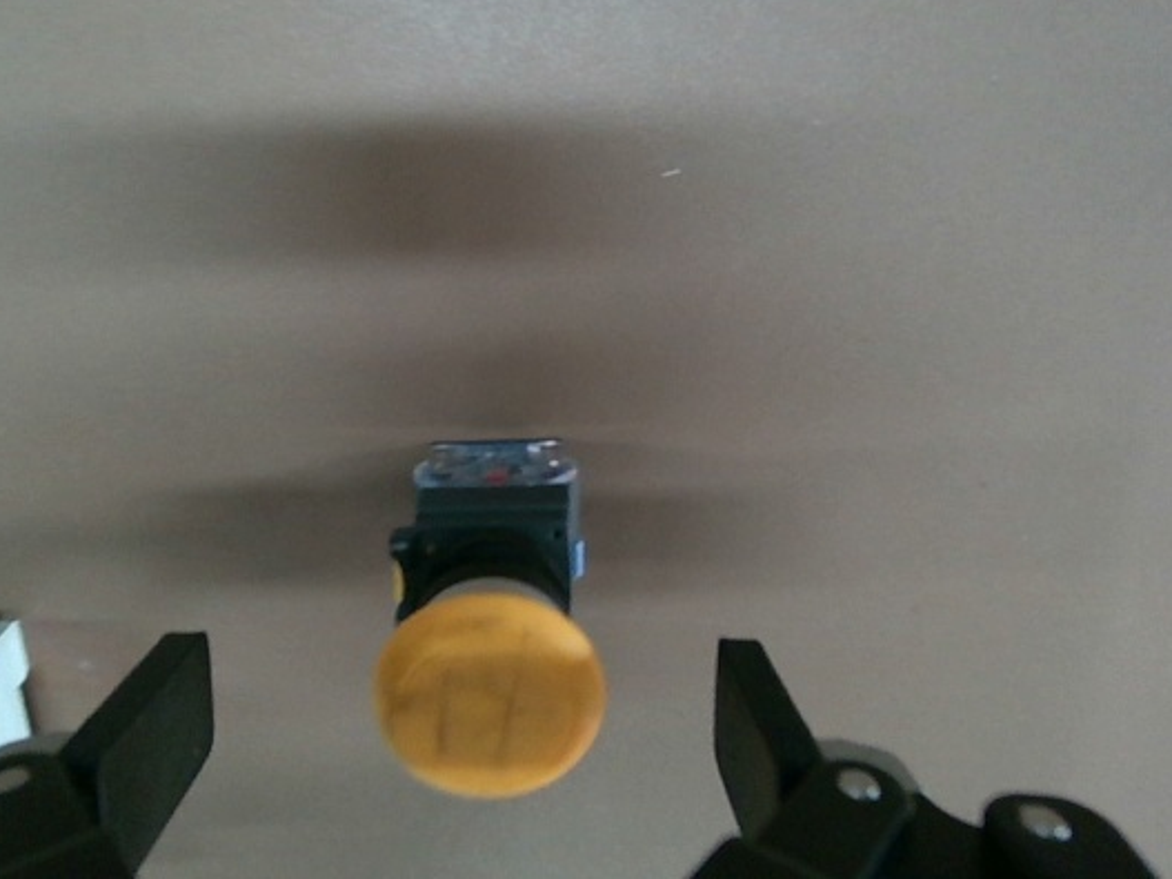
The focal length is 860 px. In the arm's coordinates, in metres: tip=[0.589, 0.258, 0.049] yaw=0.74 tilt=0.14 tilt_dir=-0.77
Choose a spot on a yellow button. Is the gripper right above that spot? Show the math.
Yellow button: at (488, 697)
Where the gripper would land: (471, 661)
Gap right in the picture ≈ 0.005 m
Gap up in the picture ≈ 0.009 m, ignoring height (the point only appears below the landing spot because of the viewpoint)
Picture right, in the arm's axes = (cos(yaw), sin(yaw)) = (cos(0.74), sin(0.74)) = (0.738, 0.674)
Picture up, in the arm's axes = (-sin(yaw), cos(yaw)) = (-0.674, 0.738)
Move = gap right * picture right + gap up * picture up = 0.005 * (0.738, 0.674) + 0.009 * (-0.674, 0.738) = (-0.002, 0.010) m
New position = tip + move = (0.589, 0.258) + (-0.002, 0.010) = (0.587, 0.268) m
Length of the move = sqrt((-0.002)^2 + 0.010^2) = 0.010 m
Lined up (within 0.02 m)? 0.010 < 0.02, so yes
